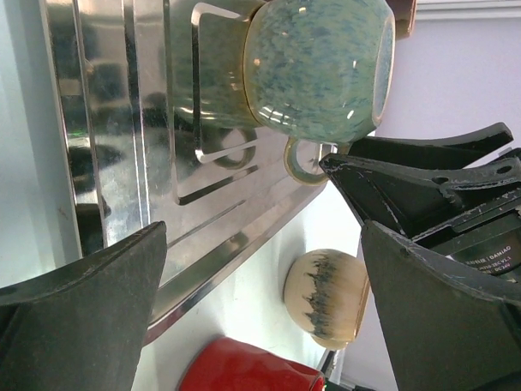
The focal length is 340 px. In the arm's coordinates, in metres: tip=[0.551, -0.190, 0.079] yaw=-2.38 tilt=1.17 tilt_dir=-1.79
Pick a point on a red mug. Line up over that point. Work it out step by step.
Red mug: pixel (229, 364)
Where the gripper would land: (154, 198)
Error right in the picture ≈ 0.024 m
Error up in the picture ≈ -0.131 m
Picture right, in the arm's axes = (cos(yaw), sin(yaw)) = (cos(-2.38), sin(-2.38)) = (-0.724, -0.690)
Picture up, in the arm's axes = (-sin(yaw), cos(yaw)) = (0.690, -0.724)
Move = error right × picture right + error up × picture up = 0.024 × (-0.724, -0.690) + (-0.131) × (0.690, -0.724) = (-0.108, 0.078) m
Goal = tip + move = (0.551, -0.190) + (-0.108, 0.078) = (0.443, -0.112) m
Distance to move = √((-0.108)² + 0.078²) = 0.133 m
Lined up already (within 0.02 m)? 0.133 ≥ 0.02, so no
